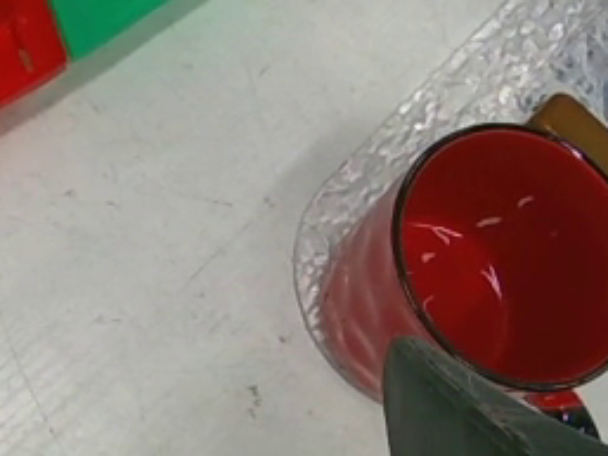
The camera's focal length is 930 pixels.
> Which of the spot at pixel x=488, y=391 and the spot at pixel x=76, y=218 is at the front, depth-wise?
The spot at pixel x=488, y=391.
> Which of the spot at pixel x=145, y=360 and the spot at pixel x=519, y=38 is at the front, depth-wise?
The spot at pixel x=145, y=360.
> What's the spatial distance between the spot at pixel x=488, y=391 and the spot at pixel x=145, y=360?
24.5 centimeters.
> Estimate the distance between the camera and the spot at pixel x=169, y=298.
35.8 centimeters.
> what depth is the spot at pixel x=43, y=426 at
32.9 centimeters.
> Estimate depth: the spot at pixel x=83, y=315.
34.6 centimeters.
